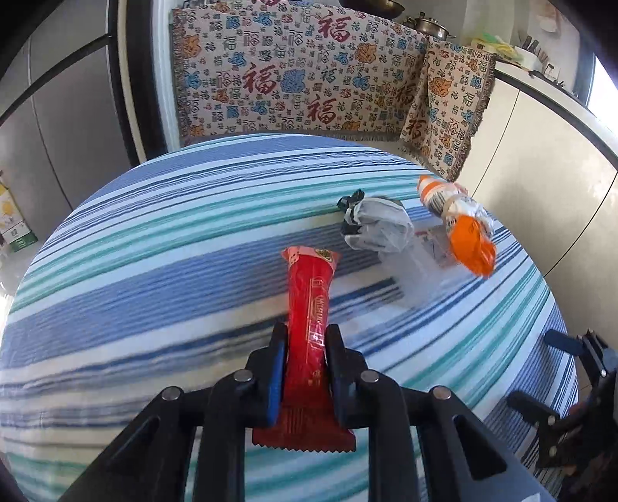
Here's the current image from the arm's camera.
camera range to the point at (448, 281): 7 inches
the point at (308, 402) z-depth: 3 inches
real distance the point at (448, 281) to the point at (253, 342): 6 inches
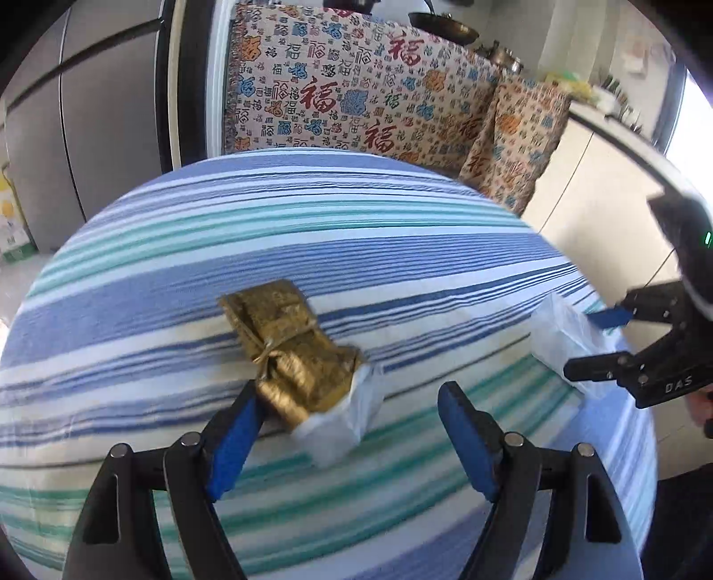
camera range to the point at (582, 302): 11 inches
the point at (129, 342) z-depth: 5 inches
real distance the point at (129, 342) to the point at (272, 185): 9 inches
